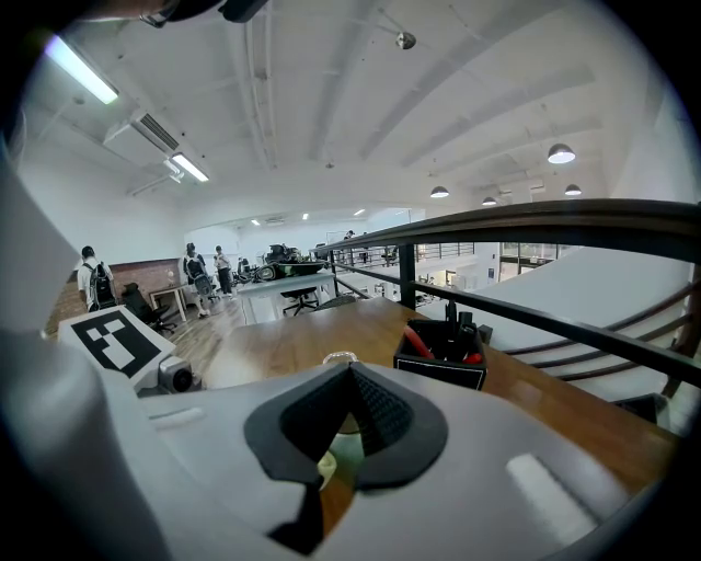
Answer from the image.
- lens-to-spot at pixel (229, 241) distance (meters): 4.8
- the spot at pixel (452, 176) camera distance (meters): 4.7
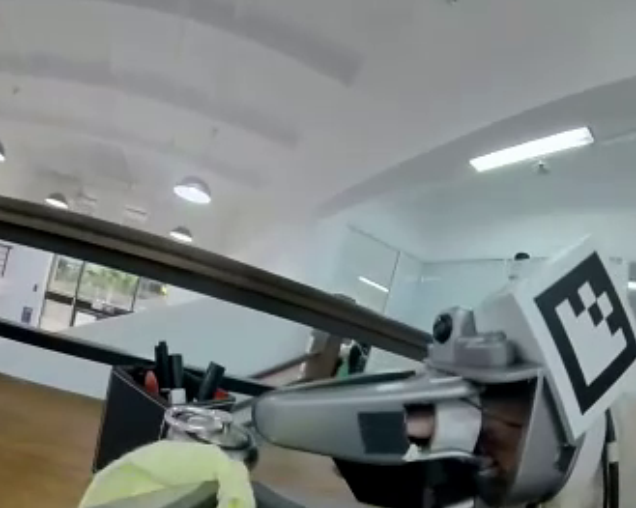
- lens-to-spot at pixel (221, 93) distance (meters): 3.8
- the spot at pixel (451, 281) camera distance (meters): 4.1
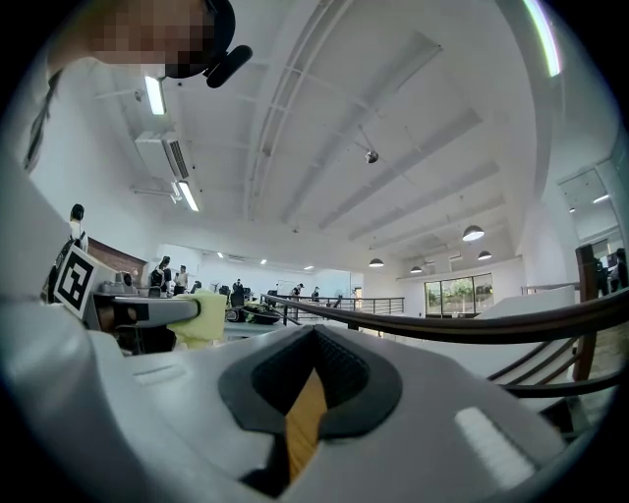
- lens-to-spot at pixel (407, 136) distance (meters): 2.0
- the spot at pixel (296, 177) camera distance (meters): 3.3
